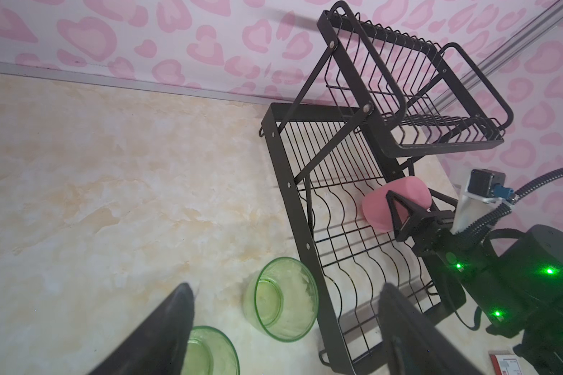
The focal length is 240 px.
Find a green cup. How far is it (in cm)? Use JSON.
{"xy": [282, 296], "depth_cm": 36.5}
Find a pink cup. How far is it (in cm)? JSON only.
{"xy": [408, 185], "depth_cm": 41.4}
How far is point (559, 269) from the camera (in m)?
0.237
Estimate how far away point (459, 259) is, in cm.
33.1
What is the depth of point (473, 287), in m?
0.311
